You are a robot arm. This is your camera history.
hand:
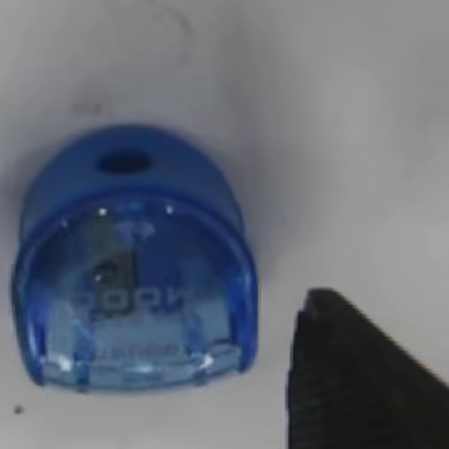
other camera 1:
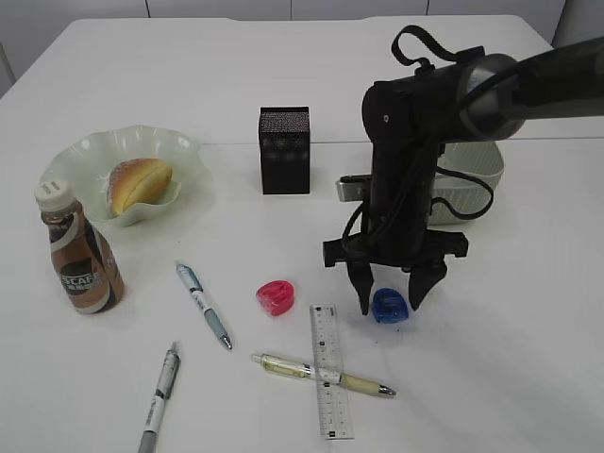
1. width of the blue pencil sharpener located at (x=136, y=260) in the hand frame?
Looks like 0.034 meters.
